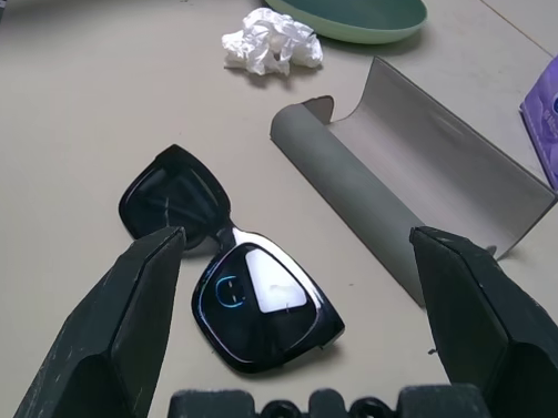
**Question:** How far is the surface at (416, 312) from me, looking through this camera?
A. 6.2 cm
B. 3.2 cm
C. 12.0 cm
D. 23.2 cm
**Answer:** D

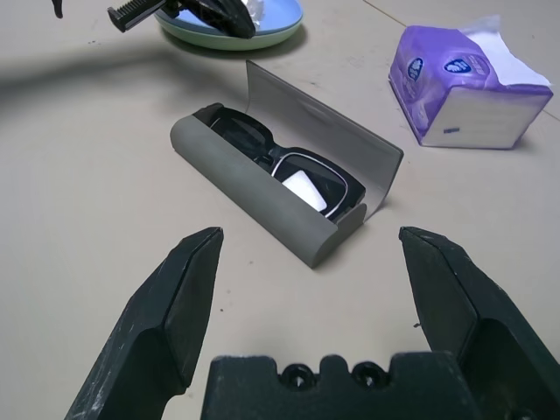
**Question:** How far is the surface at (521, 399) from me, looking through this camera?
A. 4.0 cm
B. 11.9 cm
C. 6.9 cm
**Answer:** C

